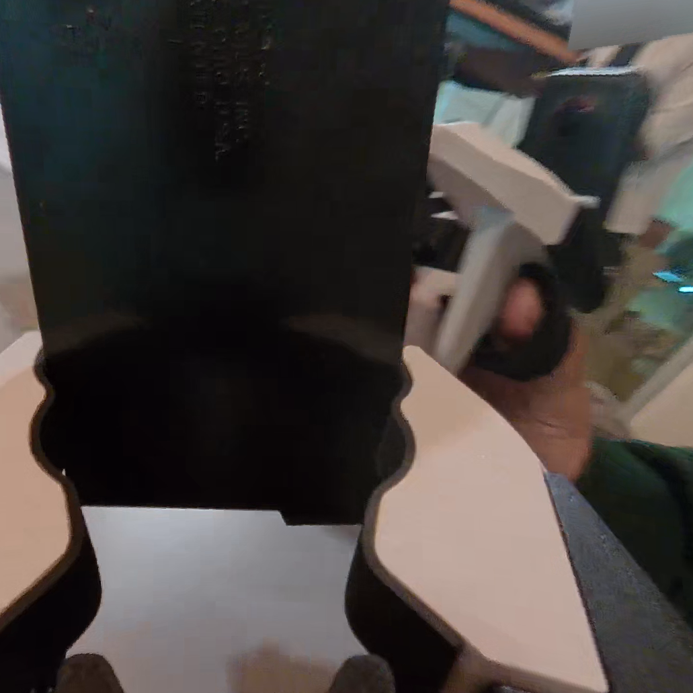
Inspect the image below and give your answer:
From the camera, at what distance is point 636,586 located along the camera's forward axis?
77 mm

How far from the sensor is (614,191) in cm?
25.2

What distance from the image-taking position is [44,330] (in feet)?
0.31

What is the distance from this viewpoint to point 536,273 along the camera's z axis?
17.8 cm

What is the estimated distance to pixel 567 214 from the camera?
162 millimetres

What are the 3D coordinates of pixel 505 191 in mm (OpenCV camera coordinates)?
(35, -37, 145)

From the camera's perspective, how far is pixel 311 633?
0.23 m

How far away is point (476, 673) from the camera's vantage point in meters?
0.06

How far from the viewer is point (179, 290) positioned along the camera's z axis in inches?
3.76

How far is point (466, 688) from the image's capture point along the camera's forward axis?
0.210 ft
